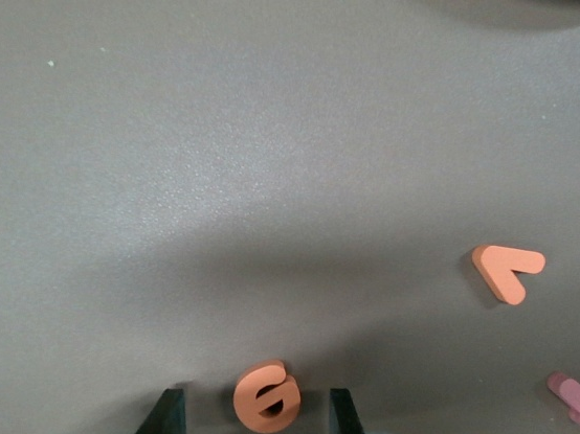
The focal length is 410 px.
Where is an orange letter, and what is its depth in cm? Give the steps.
Location: (268, 400)
Endpoints: (250, 367), (281, 429)
Apparent span = √((281 − 250)² + (429 − 367)²) = 69 px
Real span ≈ 2.7 cm
Depth = focal length × real span / apparent span = 410 × 2.7 / 69 = 16.0 cm
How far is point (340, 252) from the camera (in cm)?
15.9
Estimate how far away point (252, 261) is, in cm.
15.7
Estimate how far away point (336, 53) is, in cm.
15.4
